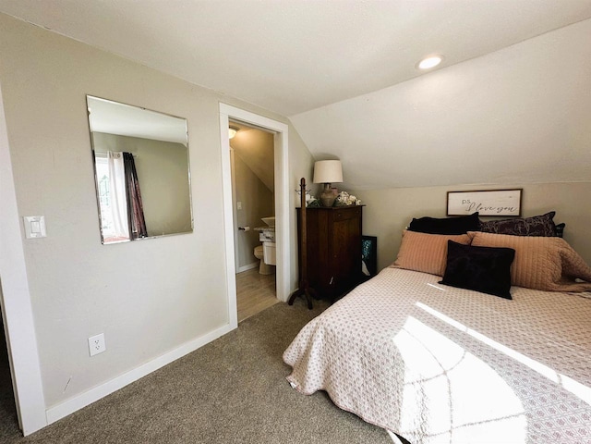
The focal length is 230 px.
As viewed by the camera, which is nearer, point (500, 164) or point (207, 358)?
point (207, 358)

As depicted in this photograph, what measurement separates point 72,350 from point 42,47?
1690mm

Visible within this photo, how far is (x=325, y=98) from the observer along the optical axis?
2.21 m

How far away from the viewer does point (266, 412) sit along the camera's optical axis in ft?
4.49

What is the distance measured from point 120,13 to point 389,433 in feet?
8.24

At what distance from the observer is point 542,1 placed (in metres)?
1.13

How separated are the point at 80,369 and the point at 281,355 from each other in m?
1.28

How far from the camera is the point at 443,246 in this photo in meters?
2.09

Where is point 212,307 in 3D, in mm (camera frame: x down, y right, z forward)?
(767, -742, 2105)

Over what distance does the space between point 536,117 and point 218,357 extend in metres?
3.09

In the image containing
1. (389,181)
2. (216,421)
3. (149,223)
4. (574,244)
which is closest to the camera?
(216,421)

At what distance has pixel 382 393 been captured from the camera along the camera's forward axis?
1178mm

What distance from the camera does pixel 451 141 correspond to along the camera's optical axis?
86.6 inches

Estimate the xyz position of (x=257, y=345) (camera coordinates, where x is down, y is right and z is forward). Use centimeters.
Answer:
(105, -33, 201)

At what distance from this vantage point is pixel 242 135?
350 centimetres

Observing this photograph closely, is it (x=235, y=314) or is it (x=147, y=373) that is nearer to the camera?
(x=147, y=373)

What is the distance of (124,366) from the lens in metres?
1.60

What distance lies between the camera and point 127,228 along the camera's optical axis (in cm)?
157

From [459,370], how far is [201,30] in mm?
2092

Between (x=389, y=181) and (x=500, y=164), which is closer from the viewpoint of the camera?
(x=500, y=164)

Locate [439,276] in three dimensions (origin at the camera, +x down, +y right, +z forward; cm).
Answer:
(47, 125, 204)

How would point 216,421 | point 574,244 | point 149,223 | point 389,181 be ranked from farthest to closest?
point 389,181, point 574,244, point 149,223, point 216,421

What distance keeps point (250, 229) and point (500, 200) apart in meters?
3.42
